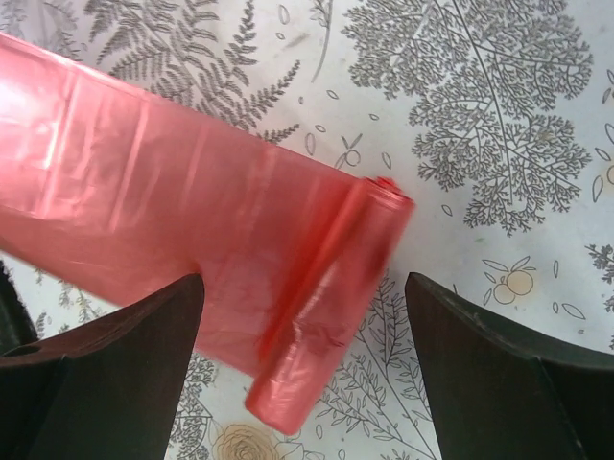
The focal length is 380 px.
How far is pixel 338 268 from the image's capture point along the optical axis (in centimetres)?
14.5

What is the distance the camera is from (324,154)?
171mm

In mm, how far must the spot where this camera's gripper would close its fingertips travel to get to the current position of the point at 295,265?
15

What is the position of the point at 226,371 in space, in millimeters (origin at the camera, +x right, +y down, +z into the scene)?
(-43, 74, 201)

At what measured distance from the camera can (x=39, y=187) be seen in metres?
0.176

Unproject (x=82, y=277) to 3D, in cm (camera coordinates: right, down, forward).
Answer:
(-10.8, 2.1, 17.9)

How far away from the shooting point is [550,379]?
6.2cm

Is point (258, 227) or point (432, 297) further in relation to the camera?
point (258, 227)

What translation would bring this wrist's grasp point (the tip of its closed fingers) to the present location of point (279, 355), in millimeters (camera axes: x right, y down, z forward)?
(-10, 31, 7)

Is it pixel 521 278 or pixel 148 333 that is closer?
pixel 148 333

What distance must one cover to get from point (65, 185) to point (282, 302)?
0.117 meters

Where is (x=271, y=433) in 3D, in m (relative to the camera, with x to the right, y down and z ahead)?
(-0.019, 0.105, 0.197)

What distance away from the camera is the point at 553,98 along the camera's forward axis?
0.141 m

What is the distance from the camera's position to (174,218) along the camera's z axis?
170mm

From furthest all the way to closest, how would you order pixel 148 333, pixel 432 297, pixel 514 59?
pixel 514 59 → pixel 432 297 → pixel 148 333

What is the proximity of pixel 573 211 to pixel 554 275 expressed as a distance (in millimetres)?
26

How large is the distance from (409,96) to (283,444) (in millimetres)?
181

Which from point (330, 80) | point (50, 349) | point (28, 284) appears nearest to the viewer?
point (50, 349)

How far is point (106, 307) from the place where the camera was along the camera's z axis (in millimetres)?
224

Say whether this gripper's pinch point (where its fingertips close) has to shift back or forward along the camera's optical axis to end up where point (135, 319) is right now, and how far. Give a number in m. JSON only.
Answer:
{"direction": "back", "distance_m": 0.053}

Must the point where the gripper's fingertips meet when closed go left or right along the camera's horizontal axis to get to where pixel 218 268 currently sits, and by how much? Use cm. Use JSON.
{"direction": "left", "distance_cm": 3.8}

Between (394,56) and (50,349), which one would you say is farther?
(394,56)

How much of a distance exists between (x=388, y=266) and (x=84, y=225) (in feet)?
0.464

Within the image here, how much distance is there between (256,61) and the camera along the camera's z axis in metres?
0.177

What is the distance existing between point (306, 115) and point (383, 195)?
60 millimetres

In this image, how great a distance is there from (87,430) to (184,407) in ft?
0.508

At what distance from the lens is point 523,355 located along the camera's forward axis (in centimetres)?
7.3
